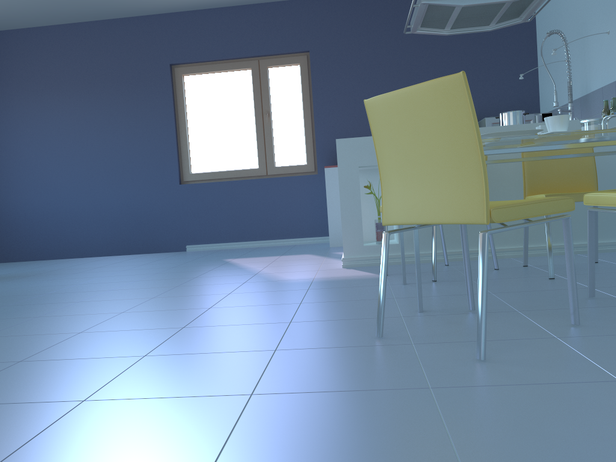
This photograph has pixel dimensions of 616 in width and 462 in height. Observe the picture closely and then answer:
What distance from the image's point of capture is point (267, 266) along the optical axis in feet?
12.2

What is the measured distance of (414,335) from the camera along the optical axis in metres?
1.58

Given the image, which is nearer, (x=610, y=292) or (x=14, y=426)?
(x=14, y=426)

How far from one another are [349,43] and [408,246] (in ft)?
9.59

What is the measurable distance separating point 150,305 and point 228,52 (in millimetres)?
3801

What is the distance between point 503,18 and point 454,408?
332 cm

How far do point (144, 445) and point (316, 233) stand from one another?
15.2 ft

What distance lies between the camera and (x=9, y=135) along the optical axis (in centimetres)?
579

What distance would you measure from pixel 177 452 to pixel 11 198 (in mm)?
5810

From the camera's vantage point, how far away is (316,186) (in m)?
5.52

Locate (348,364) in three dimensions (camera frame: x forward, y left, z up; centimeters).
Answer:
(135, -10, -34)

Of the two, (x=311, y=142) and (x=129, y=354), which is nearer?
(x=129, y=354)

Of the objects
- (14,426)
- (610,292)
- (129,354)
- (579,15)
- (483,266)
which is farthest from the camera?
(579,15)

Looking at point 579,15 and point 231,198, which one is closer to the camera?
point 579,15

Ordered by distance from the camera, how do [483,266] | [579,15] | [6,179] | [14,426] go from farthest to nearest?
[6,179]
[579,15]
[483,266]
[14,426]

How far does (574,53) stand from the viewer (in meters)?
4.40

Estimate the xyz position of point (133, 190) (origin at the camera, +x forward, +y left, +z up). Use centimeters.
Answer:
(570, 187, 43)

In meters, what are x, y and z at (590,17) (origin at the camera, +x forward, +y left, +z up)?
(4.08, -2.16, 1.63)

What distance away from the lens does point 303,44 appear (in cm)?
545

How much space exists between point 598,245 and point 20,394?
309cm

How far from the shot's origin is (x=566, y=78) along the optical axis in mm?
4603

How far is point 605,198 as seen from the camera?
1.76m

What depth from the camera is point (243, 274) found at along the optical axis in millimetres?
3371
